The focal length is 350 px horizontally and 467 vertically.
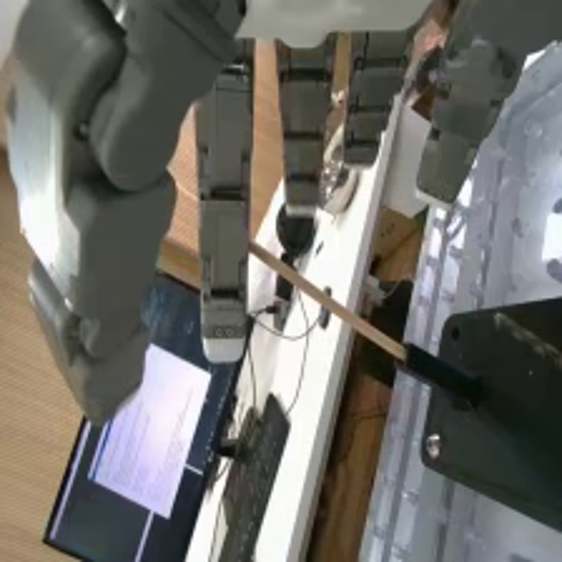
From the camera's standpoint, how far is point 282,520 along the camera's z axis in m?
0.547

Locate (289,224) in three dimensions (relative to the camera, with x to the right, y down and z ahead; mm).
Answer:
(13, -108, 903)

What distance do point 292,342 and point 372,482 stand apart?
3.366ft

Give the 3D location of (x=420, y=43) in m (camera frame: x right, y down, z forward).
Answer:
(0.807, -1.057, 2.031)

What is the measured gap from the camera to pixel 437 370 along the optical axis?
0.171 metres

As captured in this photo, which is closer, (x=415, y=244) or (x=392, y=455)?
(x=392, y=455)

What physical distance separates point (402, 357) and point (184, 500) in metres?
0.811

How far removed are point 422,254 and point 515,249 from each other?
8.5 centimetres

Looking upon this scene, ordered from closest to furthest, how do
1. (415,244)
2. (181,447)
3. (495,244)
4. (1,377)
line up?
(495,244) → (181,447) → (415,244) → (1,377)

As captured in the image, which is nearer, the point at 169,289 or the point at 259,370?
the point at 169,289

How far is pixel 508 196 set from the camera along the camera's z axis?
0.211 m

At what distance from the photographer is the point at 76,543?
0.803 meters

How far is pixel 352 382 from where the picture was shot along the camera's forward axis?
1942mm

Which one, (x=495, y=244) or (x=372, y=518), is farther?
(x=372, y=518)

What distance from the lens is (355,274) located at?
586 millimetres

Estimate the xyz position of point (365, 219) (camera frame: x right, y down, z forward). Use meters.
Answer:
(0.142, -0.080, 0.610)

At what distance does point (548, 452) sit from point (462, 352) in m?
0.062

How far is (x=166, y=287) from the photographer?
86.4cm

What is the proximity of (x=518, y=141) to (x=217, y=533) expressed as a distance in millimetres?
954

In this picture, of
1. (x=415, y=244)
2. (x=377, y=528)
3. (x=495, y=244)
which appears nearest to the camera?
(x=495, y=244)

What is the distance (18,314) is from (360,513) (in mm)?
2348

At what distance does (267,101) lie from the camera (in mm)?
2762

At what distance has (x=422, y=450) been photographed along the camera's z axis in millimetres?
201
